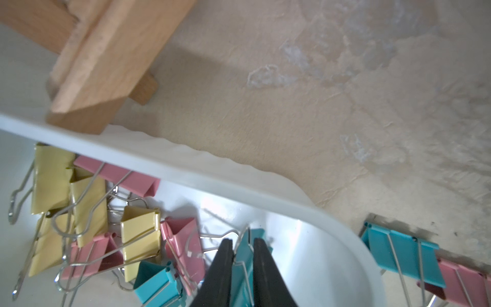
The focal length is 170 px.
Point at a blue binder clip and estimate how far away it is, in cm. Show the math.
Position in the image: (157, 287)
Edges: (134, 284), (181, 284)
Size in pixels = 181 - 134 = 47 px
Actual size ≈ 3.4 cm
Depth = focal length × actual size / size in pixels = 170 × 3.4 / 47 = 12.3 cm
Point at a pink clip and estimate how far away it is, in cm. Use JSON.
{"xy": [142, 184], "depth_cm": 12.1}
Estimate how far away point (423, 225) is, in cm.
13.1
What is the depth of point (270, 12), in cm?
10.9
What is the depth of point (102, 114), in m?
0.080
